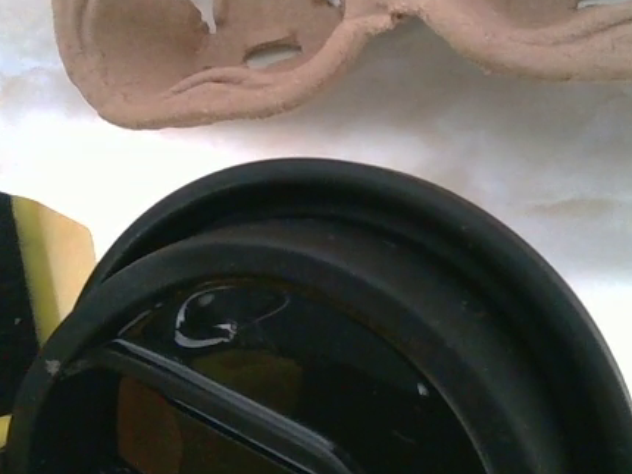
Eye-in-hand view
### I'd like the distance from the camera to the spot at (356, 103).
a: 40.4 centimetres b: 8.6 centimetres c: 18.7 centimetres
c: 18.7 centimetres

### I'd like the distance from the camera to the spot at (382, 364).
a: 4.0 centimetres b: 6.5 centimetres
b: 6.5 centimetres

### I'd like the distance from the camera to the spot at (256, 304).
a: 6.9 centimetres b: 4.1 centimetres
a: 6.9 centimetres

### I'd like the distance from the camera to the spot at (125, 173).
a: 22.4 centimetres b: 10.5 centimetres
a: 22.4 centimetres

### I'd like the distance from the camera to the spot at (68, 170).
a: 23.6 centimetres b: 6.2 centimetres c: 45.9 centimetres d: 12.1 centimetres
a: 23.6 centimetres

### I'd like the distance from the camera to the spot at (509, 157).
a: 17.0 centimetres b: 27.3 centimetres c: 10.6 centimetres d: 43.9 centimetres
a: 17.0 centimetres

### What's the 3D distance the spot at (382, 364) to the spot at (68, 170)?
a: 20.7 centimetres b: 30.2 centimetres
a: 20.7 centimetres

